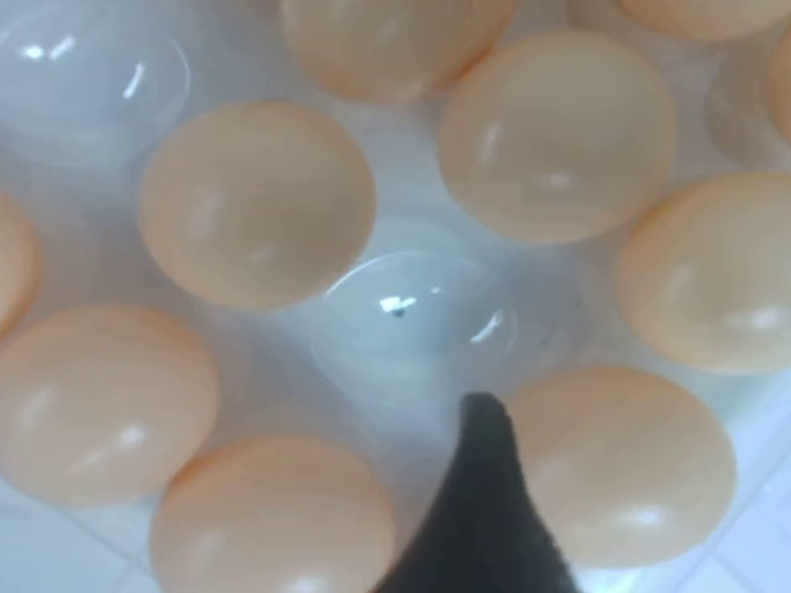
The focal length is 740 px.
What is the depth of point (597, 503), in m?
0.146
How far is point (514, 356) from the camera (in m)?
0.185
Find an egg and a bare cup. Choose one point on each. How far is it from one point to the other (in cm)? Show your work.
Egg: pixel (629, 475), depth ≈ 14.6 cm
Bare cup: pixel (415, 324), depth ≈ 18.5 cm
Difference in the image plane ≈ 4.9 cm
Depth difference = 18.5 - 14.6 = 3.9 cm
Distance = √(difference in the image plane² + depth difference²) = √(4.9² + 3.9²) = 6.3 cm
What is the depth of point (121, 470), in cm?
15.1
